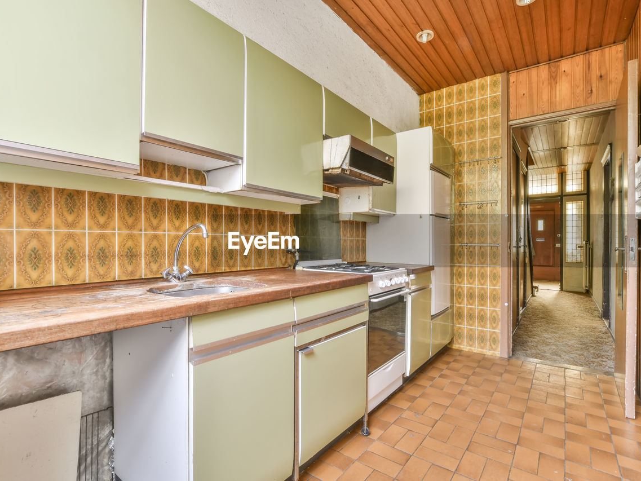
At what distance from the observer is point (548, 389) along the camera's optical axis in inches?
99.6

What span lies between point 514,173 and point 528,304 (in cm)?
315

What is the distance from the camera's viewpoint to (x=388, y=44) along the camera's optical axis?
299 centimetres

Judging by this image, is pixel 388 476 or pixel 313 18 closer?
pixel 388 476

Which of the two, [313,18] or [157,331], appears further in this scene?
[313,18]

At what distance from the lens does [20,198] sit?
1.21 metres

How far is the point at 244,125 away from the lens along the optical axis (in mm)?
1570

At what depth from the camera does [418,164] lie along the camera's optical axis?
9.73 ft

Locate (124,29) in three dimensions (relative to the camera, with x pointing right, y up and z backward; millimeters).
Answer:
(-674, 724, -1123)

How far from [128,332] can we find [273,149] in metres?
1.07

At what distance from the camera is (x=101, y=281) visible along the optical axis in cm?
140

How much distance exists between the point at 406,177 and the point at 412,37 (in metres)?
1.20

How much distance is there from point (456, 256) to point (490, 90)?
1755 millimetres

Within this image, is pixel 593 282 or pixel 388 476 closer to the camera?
pixel 388 476

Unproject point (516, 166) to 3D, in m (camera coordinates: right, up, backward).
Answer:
(2.45, 0.93, -4.12)

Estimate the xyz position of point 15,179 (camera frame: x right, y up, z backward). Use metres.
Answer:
(-0.98, 0.20, -1.05)

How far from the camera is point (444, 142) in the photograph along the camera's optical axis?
322cm

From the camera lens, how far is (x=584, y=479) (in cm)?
156

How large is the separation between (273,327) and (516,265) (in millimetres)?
4022

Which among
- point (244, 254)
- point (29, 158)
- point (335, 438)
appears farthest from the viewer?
point (244, 254)

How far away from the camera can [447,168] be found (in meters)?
3.34

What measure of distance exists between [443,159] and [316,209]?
1.51 meters

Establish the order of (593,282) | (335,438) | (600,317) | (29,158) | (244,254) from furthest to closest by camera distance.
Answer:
(593,282) > (600,317) > (244,254) > (335,438) > (29,158)
